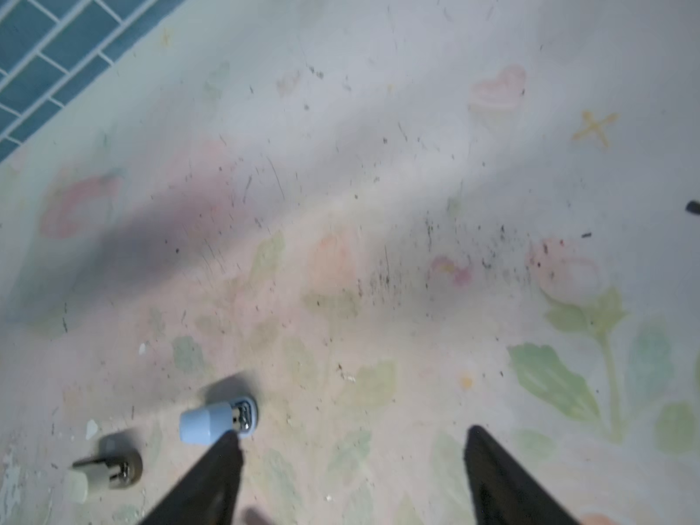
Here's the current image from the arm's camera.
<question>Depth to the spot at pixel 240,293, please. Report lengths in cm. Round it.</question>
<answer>27 cm</answer>
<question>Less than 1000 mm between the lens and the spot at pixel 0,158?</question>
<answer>yes</answer>
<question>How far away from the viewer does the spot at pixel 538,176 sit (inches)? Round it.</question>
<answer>8 in</answer>
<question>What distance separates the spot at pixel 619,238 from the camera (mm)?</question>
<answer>179 mm</answer>
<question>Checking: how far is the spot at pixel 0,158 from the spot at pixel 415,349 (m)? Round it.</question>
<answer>0.79 m</answer>
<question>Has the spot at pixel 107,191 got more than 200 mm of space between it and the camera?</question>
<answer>yes</answer>
